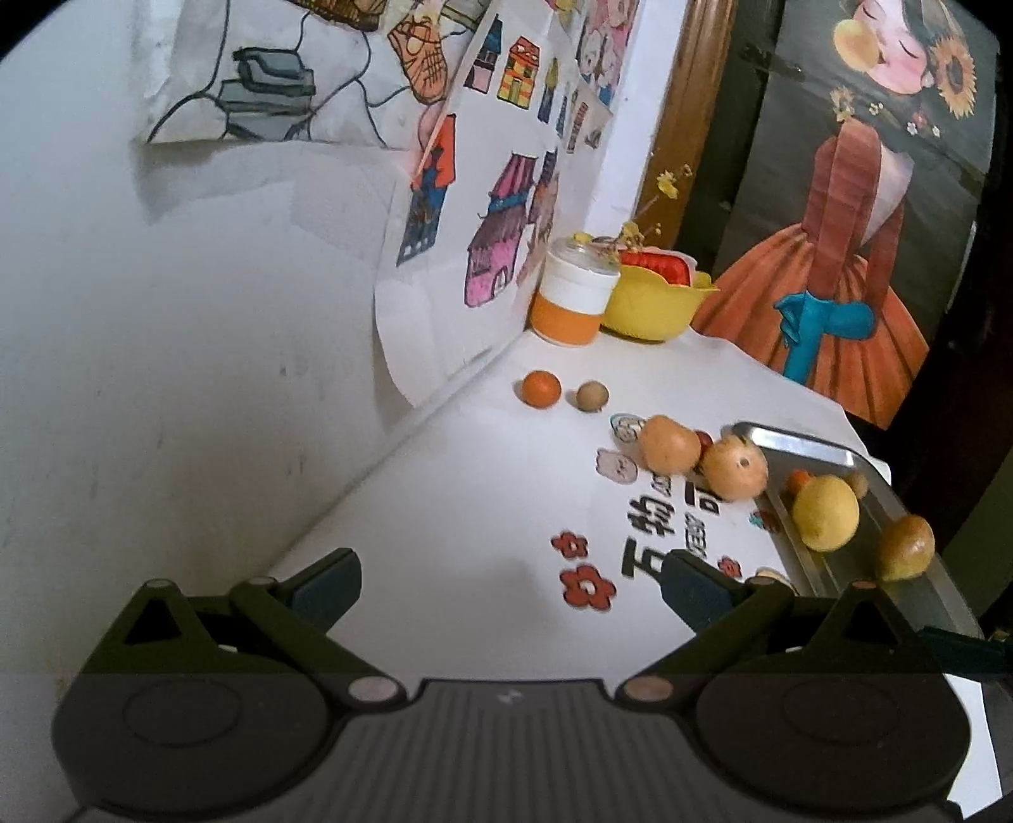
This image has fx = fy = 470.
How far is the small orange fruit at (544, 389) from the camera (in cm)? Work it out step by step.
True size ≈ 3.3 cm
Edge pixels: (521, 389), (561, 389)
Size in the image = 561 - 521 = 40 px
Depth = focal length · true size / size in the image = 470 · 3.3 / 40 = 38.8 cm
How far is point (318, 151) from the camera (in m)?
0.13
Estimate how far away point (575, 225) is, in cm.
60.6
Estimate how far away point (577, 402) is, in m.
0.39
